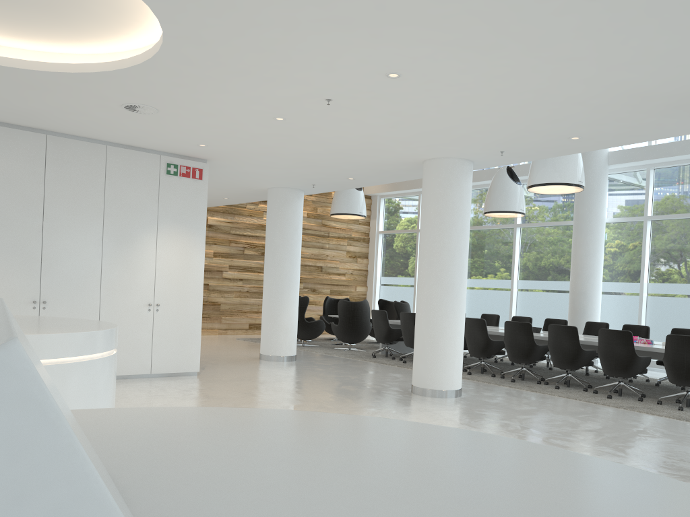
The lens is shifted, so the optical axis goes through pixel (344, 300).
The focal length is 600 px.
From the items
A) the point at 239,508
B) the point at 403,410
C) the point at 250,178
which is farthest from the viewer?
the point at 250,178

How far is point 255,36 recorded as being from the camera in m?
4.23

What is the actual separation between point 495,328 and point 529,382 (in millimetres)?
2125

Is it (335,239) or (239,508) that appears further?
(335,239)

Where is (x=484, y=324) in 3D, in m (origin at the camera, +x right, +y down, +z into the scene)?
(2.30, 0.41, 9.85)

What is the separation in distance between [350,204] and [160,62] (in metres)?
9.24

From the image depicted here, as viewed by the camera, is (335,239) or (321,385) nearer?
(321,385)

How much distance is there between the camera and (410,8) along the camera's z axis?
371cm

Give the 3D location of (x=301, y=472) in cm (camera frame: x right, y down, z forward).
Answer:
(-8, 32, 110)

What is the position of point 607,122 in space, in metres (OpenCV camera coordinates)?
(2.57, -1.74, 5.84)

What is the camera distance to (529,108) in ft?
18.2

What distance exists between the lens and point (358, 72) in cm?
484

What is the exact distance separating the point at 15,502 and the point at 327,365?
10.2 m

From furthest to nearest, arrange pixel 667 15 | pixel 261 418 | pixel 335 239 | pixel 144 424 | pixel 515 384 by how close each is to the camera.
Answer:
pixel 335 239 > pixel 515 384 > pixel 667 15 > pixel 261 418 > pixel 144 424

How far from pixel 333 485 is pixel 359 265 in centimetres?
1738

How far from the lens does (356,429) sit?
1.46 meters

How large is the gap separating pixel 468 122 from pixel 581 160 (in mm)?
3975

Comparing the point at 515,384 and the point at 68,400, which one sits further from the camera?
the point at 515,384

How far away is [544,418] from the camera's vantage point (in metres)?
6.72

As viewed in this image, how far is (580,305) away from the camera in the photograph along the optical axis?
12.8 meters

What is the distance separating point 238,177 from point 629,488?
9.32 m

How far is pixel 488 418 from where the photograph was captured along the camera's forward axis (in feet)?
21.6

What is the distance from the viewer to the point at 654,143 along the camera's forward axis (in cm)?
1259
